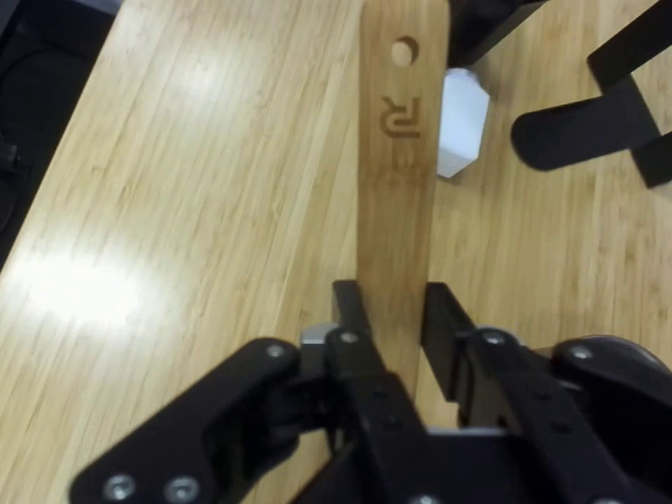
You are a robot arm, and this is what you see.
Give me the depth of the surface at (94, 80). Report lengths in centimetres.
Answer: 30.8 cm
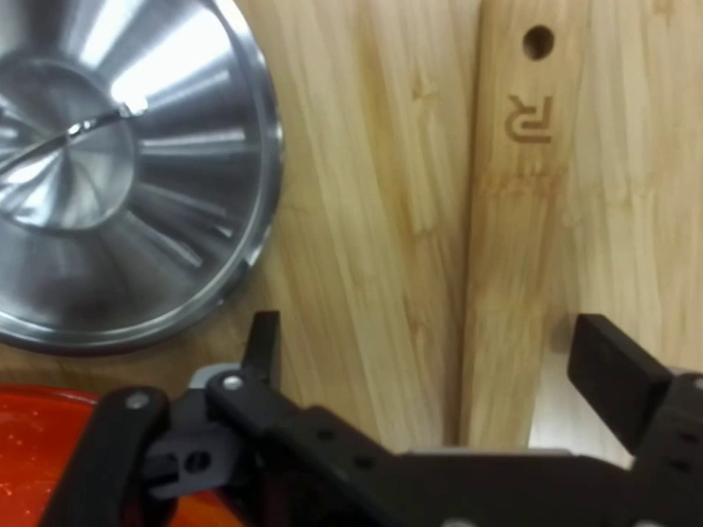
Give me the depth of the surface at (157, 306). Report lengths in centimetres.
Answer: 15.4 cm
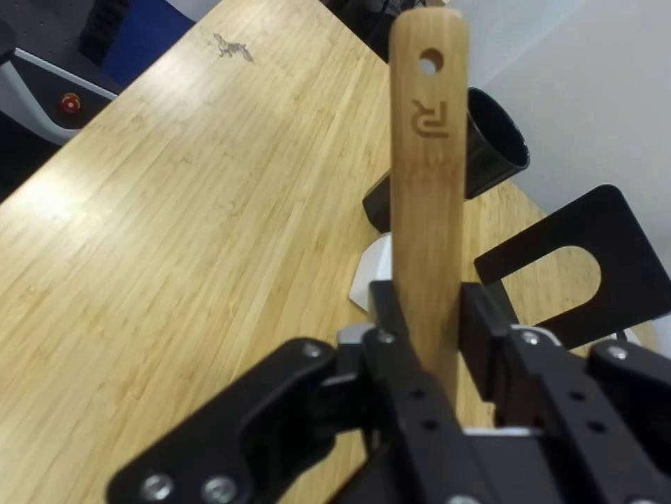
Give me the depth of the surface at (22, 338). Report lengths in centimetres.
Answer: 24.0 cm
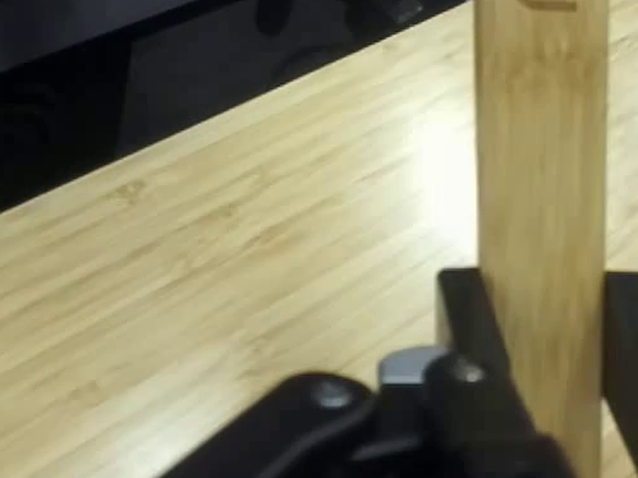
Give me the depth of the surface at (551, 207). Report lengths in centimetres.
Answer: 15.7 cm
